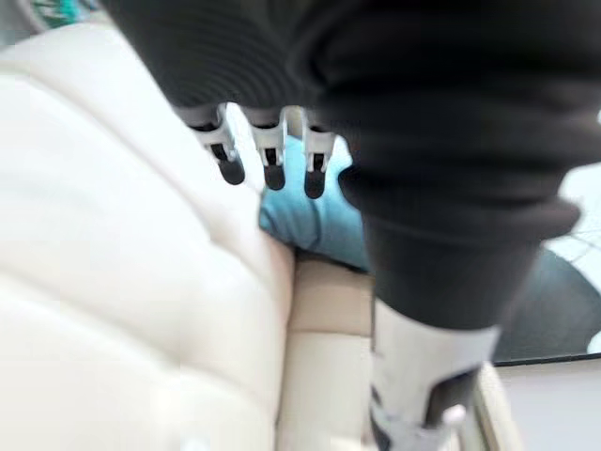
When you look at this picture and think about how far things are from the camera, which would you say is nearer, pixel (346, 388) or pixel (12, 212)? Answer: pixel (12, 212)
Please tell me whether pixel (335, 224) or pixel (453, 267) is farther from the camera. Answer: pixel (335, 224)
How much distance separates the camera from pixel (126, 46) (meters)? Answer: 0.327 m
What's the camera's distance to pixel (412, 356) (meters)? Answer: 0.083 m
how far is it pixel (12, 212) to pixel (412, 356)
(Unit: meters) Answer: 0.263 m
Where along the depth axis is pixel (206, 87), counting from the camera (meters)? Answer: 0.077 m
Tell me the distance between pixel (206, 87) and pixel (346, 388). (Unit: meters) Answer: 0.528 m
